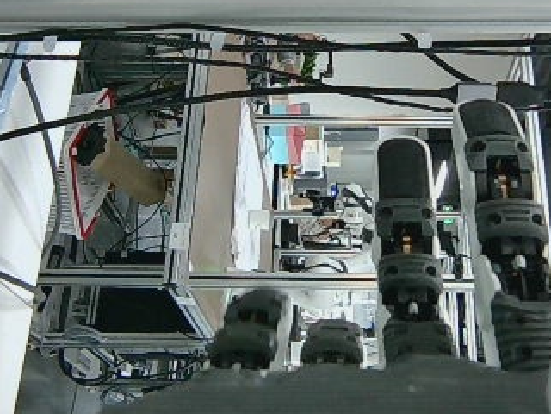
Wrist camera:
Input: Which would the camera see as farther away: the spot at column 0, row 375 or the spot at column 279, row 33?
A) the spot at column 279, row 33
B) the spot at column 0, row 375
Output: B) the spot at column 0, row 375
Input: Which would the camera see as farther away: the spot at column 59, row 0 or the spot at column 23, row 307?
A) the spot at column 59, row 0
B) the spot at column 23, row 307
Output: B) the spot at column 23, row 307
Input: Which would the camera see as farther away: the spot at column 477, row 123 or the spot at column 443, row 407?
A) the spot at column 477, row 123
B) the spot at column 443, row 407
Output: A) the spot at column 477, row 123
Input: What's the range from the camera to the spot at column 388, row 380?
A) 6.8 inches
B) 11.8 inches
C) 3.9 inches
Output: C) 3.9 inches
